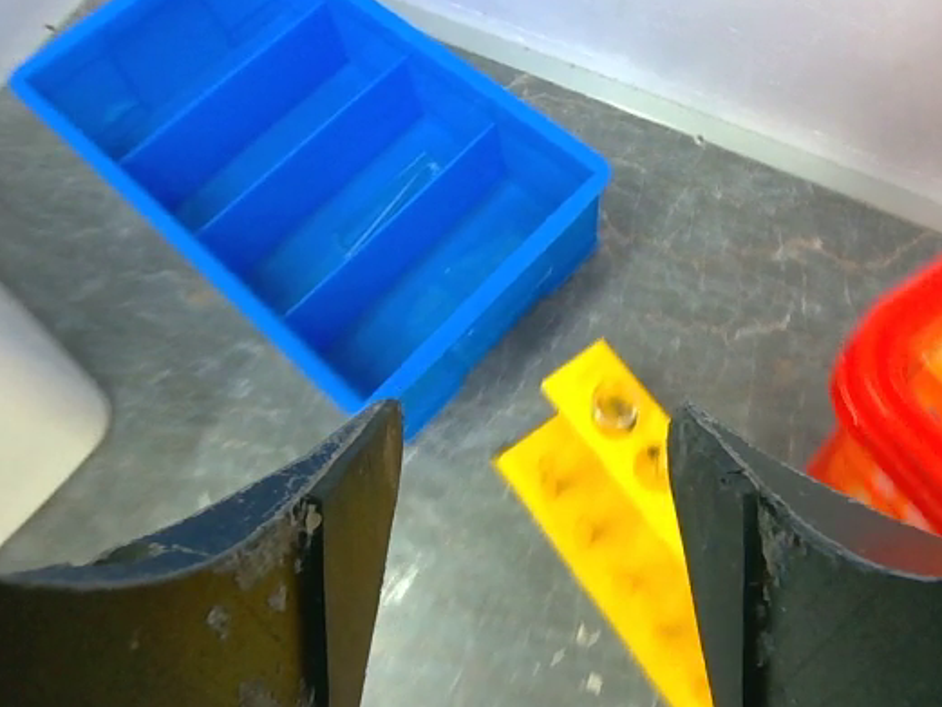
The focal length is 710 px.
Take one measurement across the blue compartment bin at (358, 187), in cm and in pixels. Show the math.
True size: about 19.6 cm
Edges: (200, 268), (425, 36)
Size in pixels = sqrt((425 - 200)^2 + (268 - 36)^2) = 323 px
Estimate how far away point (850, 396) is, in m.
0.19
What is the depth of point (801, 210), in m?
0.48
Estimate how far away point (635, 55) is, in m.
0.52
